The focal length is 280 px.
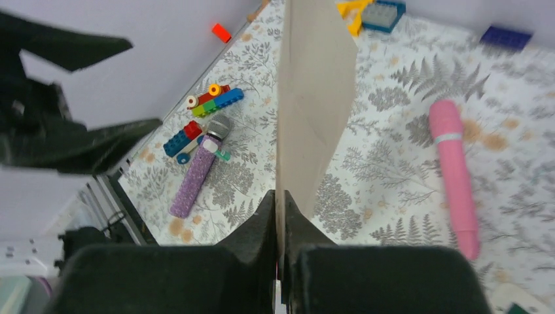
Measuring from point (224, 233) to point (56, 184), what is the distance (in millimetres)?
529

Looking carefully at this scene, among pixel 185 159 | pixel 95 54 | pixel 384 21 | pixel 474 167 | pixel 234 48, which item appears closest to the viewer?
pixel 95 54

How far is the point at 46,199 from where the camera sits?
2.448ft

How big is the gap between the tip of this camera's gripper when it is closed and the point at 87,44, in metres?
0.26

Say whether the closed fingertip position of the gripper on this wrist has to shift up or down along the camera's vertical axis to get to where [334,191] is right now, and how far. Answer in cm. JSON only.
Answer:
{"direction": "down", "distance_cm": 3.6}

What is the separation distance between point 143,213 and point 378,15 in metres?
0.67

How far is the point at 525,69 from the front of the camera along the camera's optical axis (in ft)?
1.46

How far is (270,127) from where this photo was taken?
60.6 cm

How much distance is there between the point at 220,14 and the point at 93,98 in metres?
0.41

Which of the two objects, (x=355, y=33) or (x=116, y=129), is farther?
(x=355, y=33)

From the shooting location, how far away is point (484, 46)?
485 mm

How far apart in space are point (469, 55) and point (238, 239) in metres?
0.57

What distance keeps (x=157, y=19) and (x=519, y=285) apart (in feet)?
2.84

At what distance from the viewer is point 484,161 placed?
0.42m

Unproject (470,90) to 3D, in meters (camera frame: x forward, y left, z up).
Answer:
(0.466, -0.316, 0.116)

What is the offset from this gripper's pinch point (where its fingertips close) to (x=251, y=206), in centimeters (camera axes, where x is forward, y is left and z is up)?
(40.1, 5.5, -7.1)

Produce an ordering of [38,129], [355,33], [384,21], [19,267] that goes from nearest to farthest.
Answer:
1. [38,129]
2. [19,267]
3. [384,21]
4. [355,33]

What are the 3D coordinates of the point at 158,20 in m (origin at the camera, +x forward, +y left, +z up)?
(0.703, 0.306, 0.350)

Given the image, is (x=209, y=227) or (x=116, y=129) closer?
(x=116, y=129)

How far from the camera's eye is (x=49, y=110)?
0.27 metres

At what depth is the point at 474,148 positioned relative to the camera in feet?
1.41

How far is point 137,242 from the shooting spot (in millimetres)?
636

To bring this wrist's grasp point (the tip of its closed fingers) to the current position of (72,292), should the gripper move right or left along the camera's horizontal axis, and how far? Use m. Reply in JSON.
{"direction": "left", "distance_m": 0.022}

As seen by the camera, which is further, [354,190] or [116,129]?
[354,190]

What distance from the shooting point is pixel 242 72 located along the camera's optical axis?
70.9cm

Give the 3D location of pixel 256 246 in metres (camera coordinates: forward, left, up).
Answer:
(0.075, 0.006, -0.023)

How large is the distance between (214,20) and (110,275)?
2.920 ft
